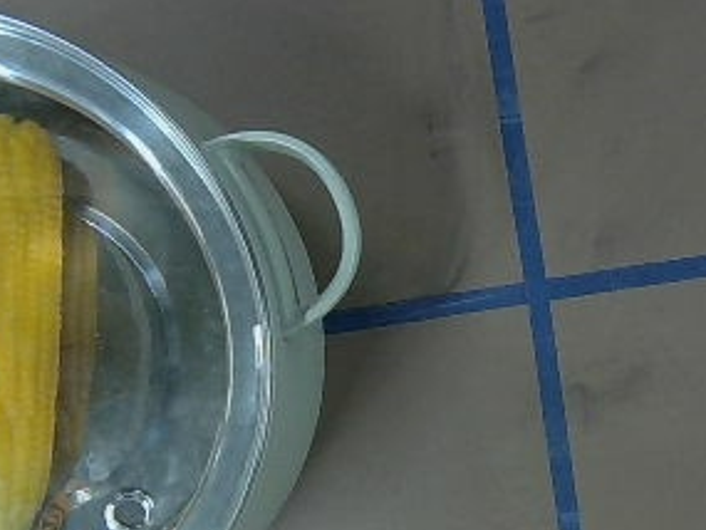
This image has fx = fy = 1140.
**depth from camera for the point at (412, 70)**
51.7 cm

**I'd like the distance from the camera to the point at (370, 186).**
51.7 cm

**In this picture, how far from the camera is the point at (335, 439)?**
51.6 cm

